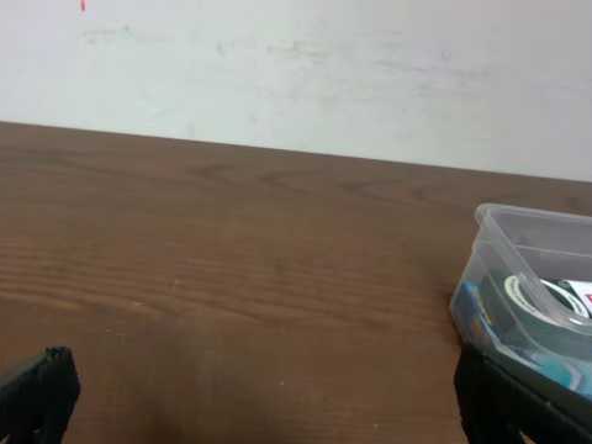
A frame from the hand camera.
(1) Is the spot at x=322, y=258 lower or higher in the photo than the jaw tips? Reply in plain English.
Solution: The spot at x=322, y=258 is higher in the photo.
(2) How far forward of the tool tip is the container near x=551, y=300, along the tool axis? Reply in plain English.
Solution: Along the tool axis, the container near x=551, y=300 sits beyond the tool tip by 0.123 m.
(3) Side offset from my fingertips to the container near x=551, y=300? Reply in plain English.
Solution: To line the gripper up with the container near x=551, y=300, it needs to move 0.177 m to the right.
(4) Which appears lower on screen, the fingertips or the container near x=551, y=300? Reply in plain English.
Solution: In the picture, the fingertips appear lower than the container near x=551, y=300.
